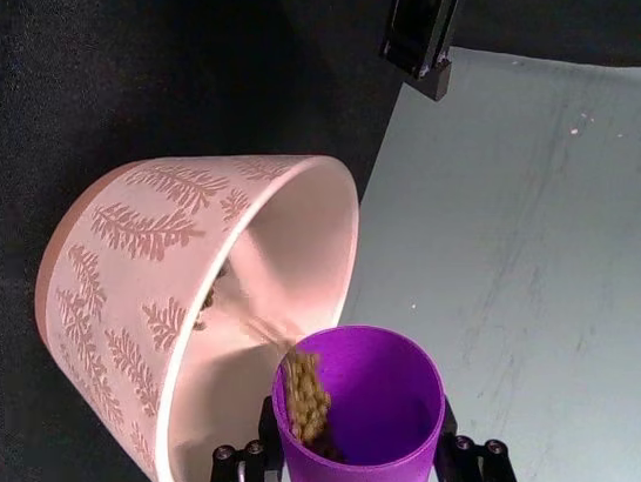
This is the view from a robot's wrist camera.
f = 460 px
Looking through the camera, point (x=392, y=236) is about seventy-four centimetres away.
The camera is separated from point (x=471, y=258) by seventy centimetres.
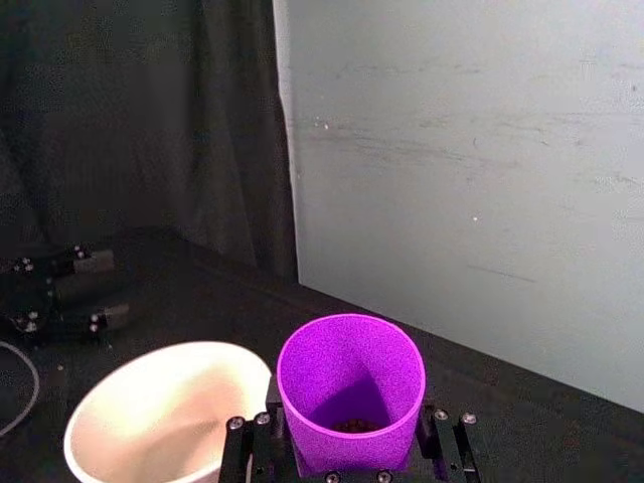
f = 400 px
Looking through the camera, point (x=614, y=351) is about sixty-one centimetres away.
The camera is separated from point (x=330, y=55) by seventy-six centimetres.
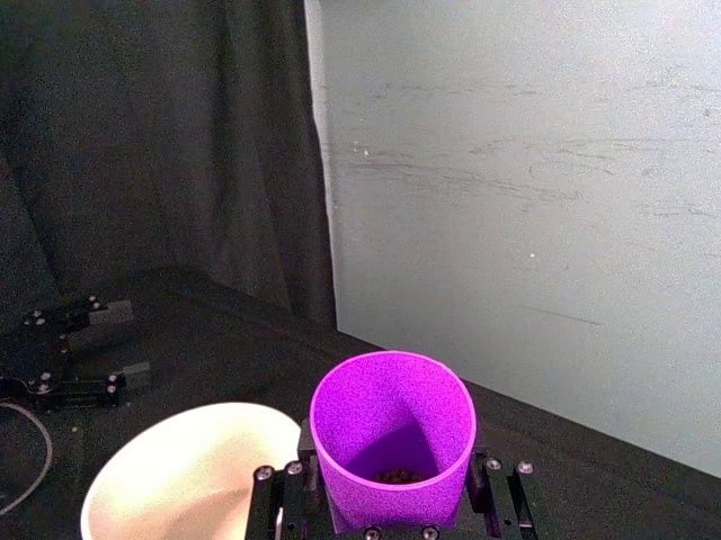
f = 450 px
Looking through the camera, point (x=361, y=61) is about seventy-seven centimetres away.
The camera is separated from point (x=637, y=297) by sixty-one centimetres.
